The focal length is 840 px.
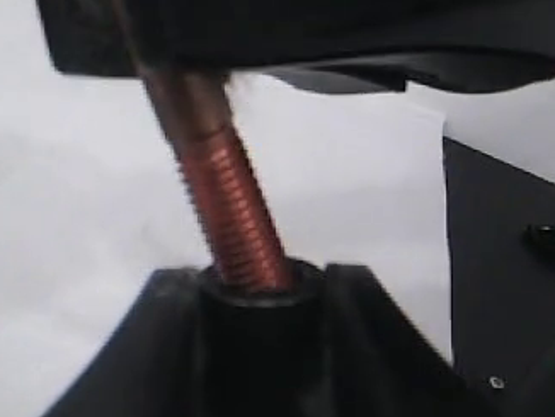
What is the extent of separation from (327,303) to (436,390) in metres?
0.023

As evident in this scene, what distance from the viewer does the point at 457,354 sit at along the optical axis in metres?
0.496

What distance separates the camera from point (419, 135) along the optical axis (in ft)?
2.167

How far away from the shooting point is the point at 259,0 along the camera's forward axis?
0.099 m

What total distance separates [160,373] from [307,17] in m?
0.044

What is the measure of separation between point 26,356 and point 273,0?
0.343m

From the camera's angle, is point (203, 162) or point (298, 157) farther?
point (298, 157)

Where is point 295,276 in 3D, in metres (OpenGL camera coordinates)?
(0.002, -0.009, -0.112)

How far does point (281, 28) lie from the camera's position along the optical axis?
0.100m

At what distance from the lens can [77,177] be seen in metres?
0.496

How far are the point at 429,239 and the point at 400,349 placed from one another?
1.576 feet

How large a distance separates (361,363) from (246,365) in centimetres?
2.1

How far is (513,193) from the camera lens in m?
0.650

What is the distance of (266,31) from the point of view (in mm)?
100

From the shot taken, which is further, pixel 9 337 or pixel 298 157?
pixel 298 157

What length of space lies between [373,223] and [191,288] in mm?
453

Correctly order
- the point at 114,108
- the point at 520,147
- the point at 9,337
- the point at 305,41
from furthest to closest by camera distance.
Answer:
the point at 520,147 → the point at 114,108 → the point at 9,337 → the point at 305,41

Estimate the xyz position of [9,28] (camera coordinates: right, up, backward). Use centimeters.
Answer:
(-18.7, 12.5, -57.0)

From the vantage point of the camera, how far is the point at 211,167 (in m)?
0.105

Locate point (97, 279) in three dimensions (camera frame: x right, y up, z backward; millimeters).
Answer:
(-96, -38, -454)

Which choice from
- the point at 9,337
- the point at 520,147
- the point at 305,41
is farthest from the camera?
the point at 520,147

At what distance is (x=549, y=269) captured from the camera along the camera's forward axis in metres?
0.591

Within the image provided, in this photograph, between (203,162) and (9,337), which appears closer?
(203,162)
